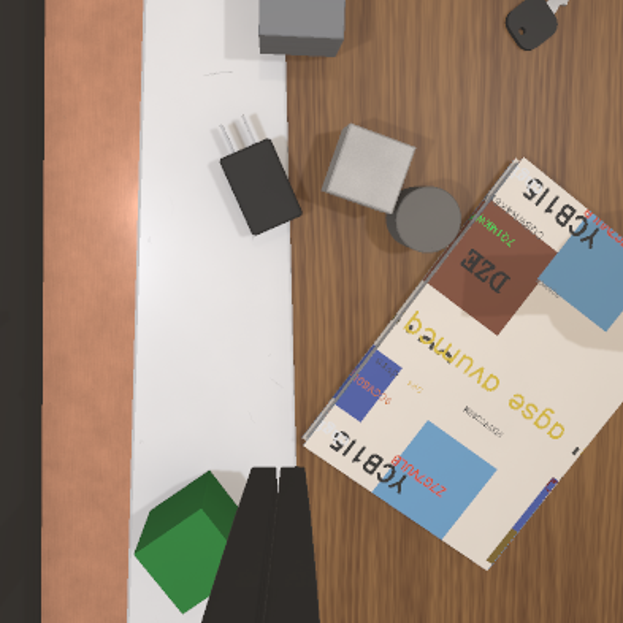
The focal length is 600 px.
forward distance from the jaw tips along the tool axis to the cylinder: 191 mm
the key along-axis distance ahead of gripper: 235 mm
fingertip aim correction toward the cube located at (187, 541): 60 mm to the left; 137 mm down
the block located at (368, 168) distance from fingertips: 196 mm
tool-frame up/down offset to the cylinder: 28 mm up
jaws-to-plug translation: 22 mm to the left; 45 mm up; 198 mm forward
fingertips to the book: 240 mm
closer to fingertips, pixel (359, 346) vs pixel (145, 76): pixel (359, 346)
